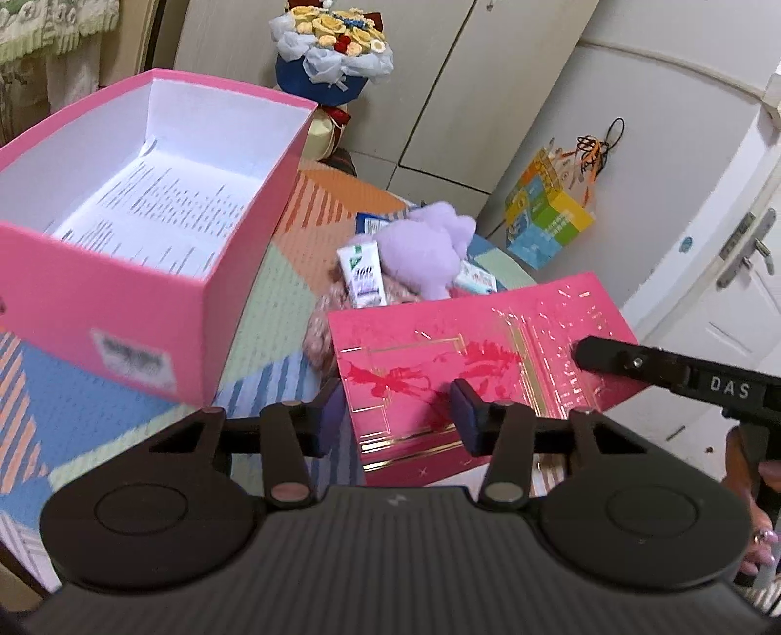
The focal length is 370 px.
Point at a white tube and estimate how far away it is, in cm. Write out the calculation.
Location: (364, 274)
Edge pixels: (343, 278), (381, 272)
Span in the image = √((381 - 343)² + (278 - 272)²) = 38 px
Real span ≈ 3.0 cm
Depth = focal length · real span / span in the image = 370 · 3.0 / 38 = 29.2 cm
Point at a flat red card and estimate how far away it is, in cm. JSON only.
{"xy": [469, 362], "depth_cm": 18.1}
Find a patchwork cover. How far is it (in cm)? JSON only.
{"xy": [274, 293], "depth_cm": 28.8}
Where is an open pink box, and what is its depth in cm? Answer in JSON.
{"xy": [147, 303], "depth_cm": 12.4}
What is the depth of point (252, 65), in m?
0.734
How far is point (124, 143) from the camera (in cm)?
28.2
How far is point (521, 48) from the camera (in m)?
0.809
